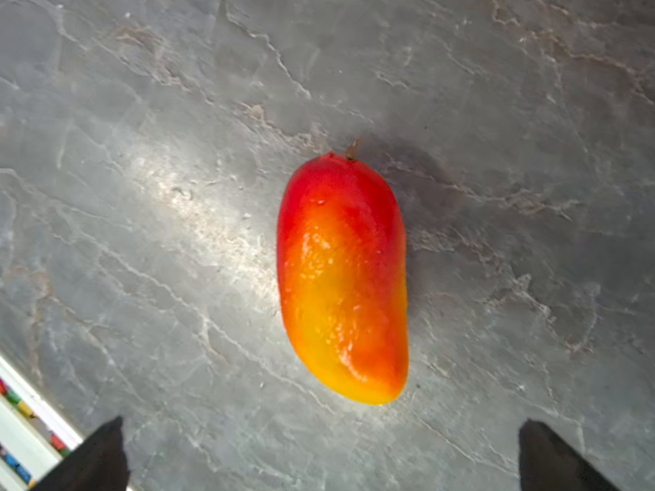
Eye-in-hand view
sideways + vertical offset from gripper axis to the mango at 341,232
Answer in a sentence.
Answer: Aligning the claw with the mango at 341,232 in the end effector's frame takes 0.9 centimetres to the right and 2.0 centimetres up.
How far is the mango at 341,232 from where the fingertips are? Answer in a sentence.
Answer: The mango at 341,232 lies roughly 6.0 centimetres from the fingertips.
